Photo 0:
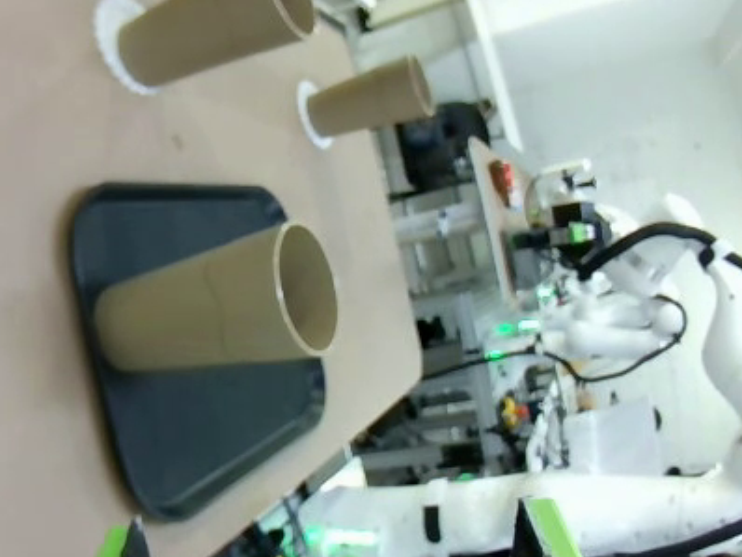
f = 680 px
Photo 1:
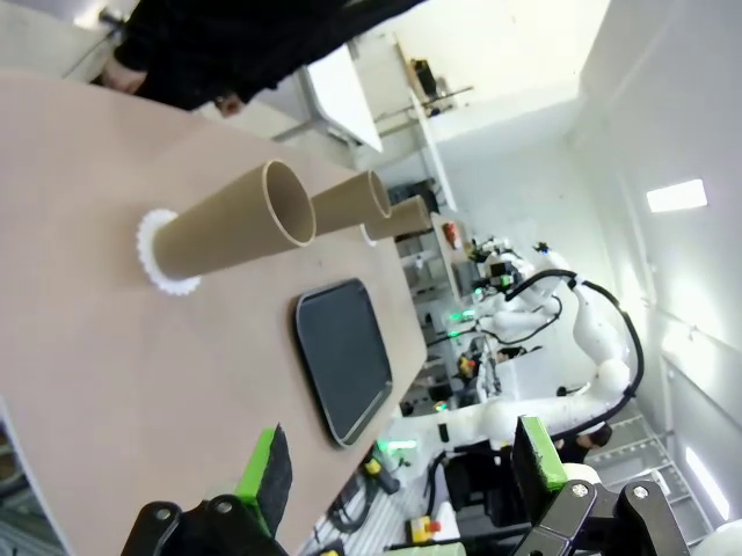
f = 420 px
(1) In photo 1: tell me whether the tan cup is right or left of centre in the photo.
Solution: left
